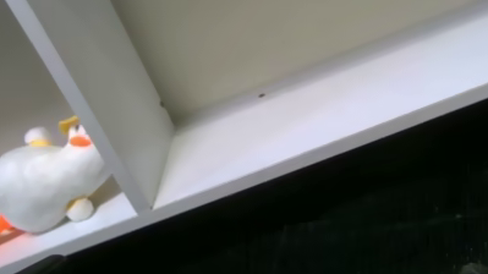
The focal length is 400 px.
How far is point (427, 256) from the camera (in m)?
0.297
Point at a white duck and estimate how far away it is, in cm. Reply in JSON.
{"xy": [44, 175], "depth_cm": 33.9}
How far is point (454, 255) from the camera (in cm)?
28.9
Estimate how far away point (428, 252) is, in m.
0.300
